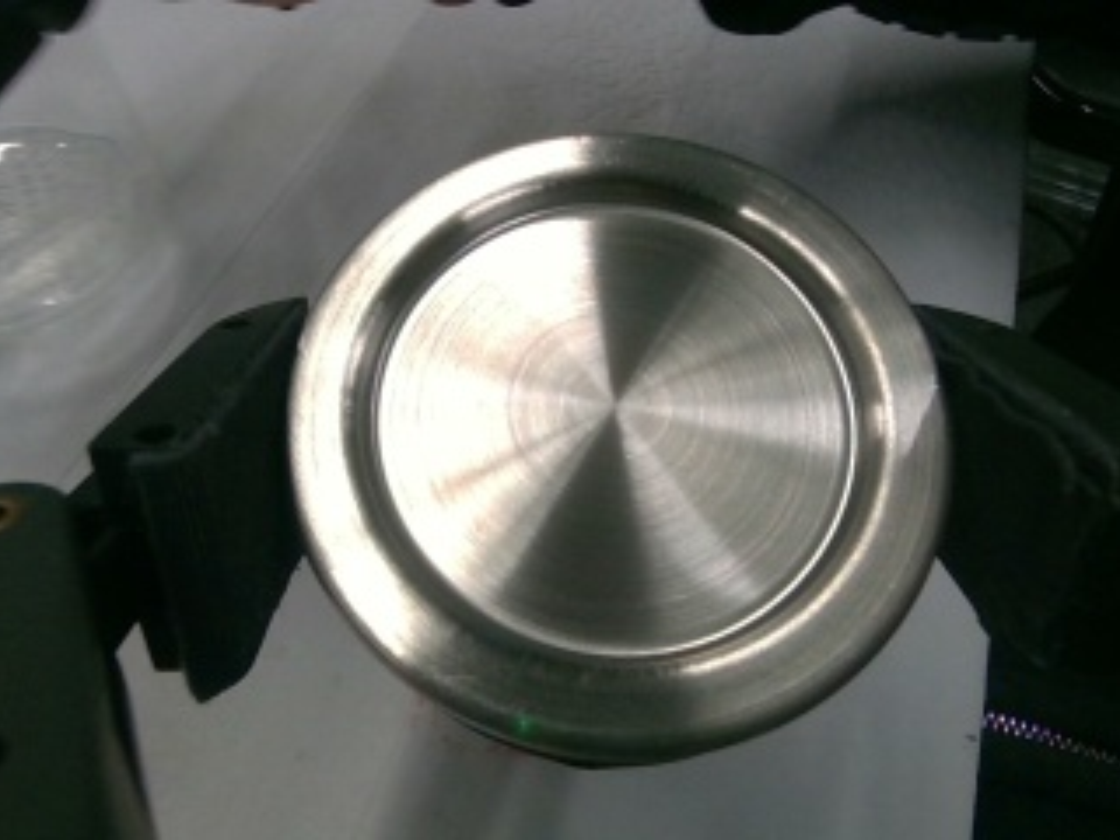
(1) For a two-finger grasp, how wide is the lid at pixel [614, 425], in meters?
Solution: About 0.071 meters
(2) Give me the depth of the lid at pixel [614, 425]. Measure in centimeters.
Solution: About 8.4 centimeters
